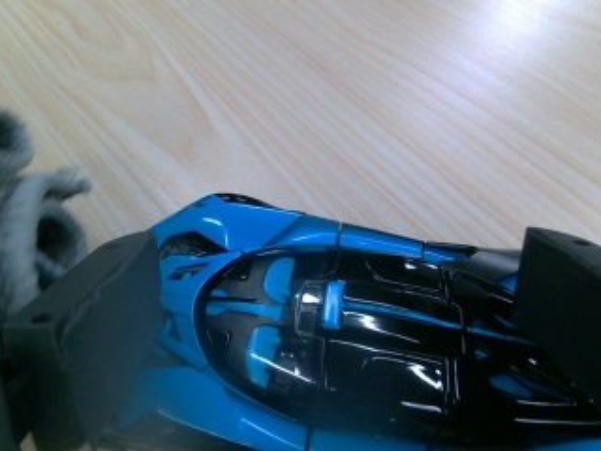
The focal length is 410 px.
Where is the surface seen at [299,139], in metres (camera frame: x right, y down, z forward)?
(0.000, -0.036, 0.170)

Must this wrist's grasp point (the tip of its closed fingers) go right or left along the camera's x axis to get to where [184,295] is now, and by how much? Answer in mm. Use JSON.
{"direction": "left", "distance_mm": 34}

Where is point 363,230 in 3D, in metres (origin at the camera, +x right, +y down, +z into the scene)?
(0.018, 0.001, 0.114)

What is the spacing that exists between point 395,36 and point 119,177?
0.540 feet

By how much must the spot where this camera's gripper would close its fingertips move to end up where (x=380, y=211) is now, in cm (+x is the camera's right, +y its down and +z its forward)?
(2.1, -1.2, 3.9)

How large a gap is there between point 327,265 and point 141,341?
41mm

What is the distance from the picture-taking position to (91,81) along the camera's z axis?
181 millimetres

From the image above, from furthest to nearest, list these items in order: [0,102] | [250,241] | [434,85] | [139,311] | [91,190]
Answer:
[434,85] → [0,102] → [91,190] → [250,241] → [139,311]

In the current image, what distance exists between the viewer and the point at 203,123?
171mm

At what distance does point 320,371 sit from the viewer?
78 millimetres

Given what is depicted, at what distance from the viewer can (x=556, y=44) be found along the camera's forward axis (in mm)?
235

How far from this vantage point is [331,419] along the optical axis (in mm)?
77

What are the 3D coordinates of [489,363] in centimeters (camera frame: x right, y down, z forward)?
(3.7, 2.7, 8.0)

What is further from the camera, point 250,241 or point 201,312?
point 250,241

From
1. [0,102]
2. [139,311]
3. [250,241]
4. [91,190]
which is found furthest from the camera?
[0,102]

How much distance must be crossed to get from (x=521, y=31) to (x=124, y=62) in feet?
0.73

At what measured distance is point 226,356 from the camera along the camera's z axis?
0.08 m

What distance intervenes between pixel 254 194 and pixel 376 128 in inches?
2.55

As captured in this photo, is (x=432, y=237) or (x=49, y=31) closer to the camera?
(x=432, y=237)

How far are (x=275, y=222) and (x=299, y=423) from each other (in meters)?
0.05

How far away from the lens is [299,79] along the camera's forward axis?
0.636 feet

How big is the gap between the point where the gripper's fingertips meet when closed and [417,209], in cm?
5.5

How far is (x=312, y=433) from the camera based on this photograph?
0.08 metres

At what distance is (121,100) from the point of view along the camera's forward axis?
0.575ft

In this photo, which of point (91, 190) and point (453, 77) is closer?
point (91, 190)

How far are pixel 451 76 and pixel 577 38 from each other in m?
0.10

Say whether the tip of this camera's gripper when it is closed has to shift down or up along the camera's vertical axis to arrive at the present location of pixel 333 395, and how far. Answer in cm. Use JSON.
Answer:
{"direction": "down", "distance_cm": 2.6}
